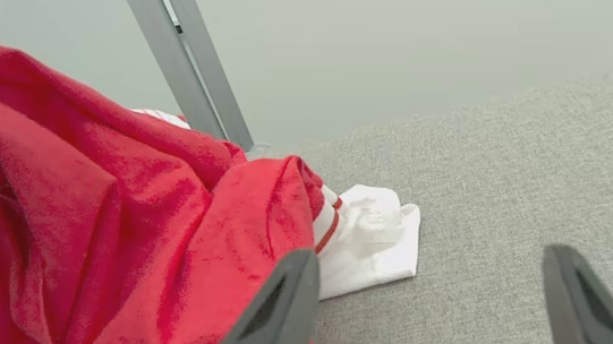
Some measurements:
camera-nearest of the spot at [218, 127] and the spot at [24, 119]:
spot at [24, 119]
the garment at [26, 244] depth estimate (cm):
20.1
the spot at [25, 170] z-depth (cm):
19.0
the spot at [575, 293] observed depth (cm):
8.6
